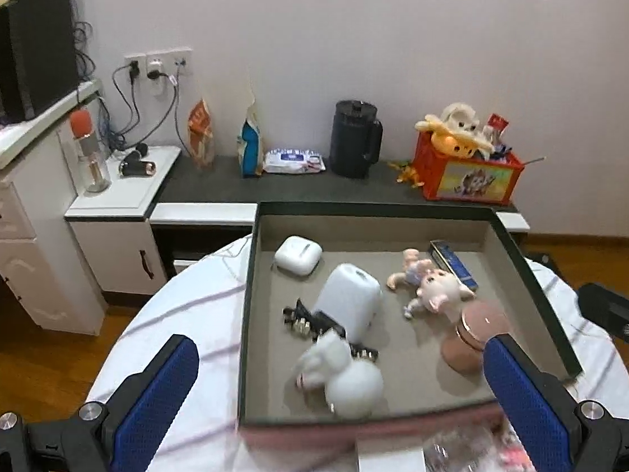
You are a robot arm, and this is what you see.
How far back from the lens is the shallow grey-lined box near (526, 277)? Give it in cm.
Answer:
31.9 cm
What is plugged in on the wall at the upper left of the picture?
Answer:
Black and white power plugs with cables are plugged into the wall sockets.
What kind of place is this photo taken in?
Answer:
A room indoors, likely a home
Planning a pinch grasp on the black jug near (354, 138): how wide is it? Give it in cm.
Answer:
15.9 cm
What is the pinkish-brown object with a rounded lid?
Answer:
It is a small jar or container with a lid.
